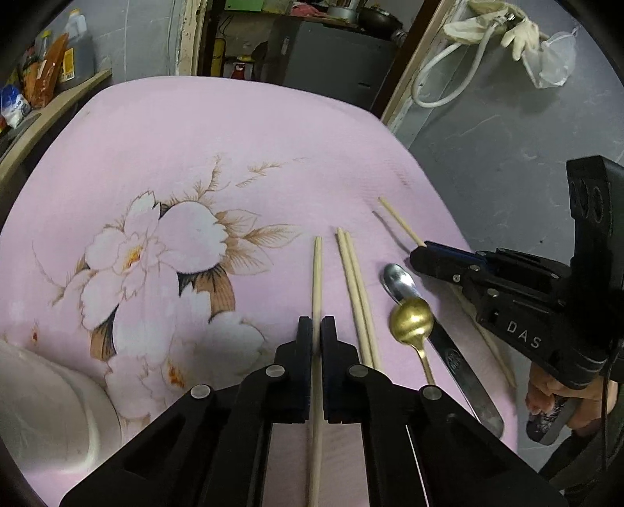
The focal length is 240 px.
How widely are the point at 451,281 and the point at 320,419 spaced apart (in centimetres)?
11.2

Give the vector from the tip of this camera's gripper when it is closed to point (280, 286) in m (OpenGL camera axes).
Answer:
(-0.019, 0.022, -0.004)

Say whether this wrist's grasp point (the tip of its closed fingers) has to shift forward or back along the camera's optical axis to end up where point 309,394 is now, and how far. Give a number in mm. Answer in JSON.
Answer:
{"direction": "back", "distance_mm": 56}

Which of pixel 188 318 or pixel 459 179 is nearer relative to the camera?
pixel 188 318

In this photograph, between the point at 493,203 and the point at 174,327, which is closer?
the point at 174,327

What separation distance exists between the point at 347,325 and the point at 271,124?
20.4 cm

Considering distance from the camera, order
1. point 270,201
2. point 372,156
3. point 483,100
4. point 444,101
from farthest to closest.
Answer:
1. point 444,101
2. point 483,100
3. point 372,156
4. point 270,201

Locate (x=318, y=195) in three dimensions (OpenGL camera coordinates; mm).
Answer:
(4, 52, -178)

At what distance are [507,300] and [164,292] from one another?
175 millimetres

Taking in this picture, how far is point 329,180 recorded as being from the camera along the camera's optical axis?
0.624ft

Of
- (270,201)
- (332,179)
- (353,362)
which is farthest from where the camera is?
(332,179)

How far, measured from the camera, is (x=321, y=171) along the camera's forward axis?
19.4cm

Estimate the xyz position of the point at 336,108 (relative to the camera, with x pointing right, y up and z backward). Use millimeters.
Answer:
(32, 213, -280)

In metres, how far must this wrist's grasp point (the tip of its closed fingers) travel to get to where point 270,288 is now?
0.03

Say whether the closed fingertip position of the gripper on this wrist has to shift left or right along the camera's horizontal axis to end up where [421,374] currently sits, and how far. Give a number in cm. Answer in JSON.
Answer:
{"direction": "right", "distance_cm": 6.6}

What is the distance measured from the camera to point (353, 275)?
0.15 metres

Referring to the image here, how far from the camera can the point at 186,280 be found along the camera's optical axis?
0.12m

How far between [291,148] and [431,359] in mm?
202

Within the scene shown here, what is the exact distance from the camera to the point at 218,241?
0.14m

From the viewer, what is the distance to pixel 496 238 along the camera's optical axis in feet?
1.78

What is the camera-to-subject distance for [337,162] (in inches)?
8.12

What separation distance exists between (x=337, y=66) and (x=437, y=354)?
113.8cm

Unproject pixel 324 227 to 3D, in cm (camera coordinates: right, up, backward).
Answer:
(0.8, 2.5, -16.4)

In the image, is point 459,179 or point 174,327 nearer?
point 174,327

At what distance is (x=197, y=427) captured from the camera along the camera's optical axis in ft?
0.17

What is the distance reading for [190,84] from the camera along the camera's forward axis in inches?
8.73

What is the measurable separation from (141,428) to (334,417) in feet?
0.30
